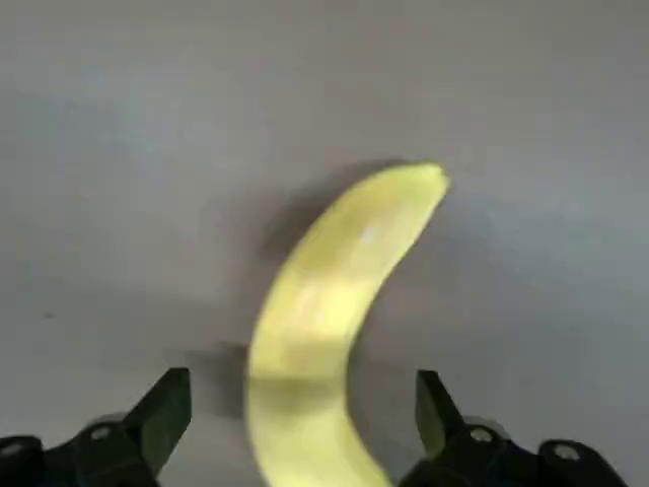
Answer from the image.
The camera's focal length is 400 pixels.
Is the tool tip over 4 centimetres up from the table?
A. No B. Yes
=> A. No
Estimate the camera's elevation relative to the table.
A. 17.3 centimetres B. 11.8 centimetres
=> A. 17.3 centimetres
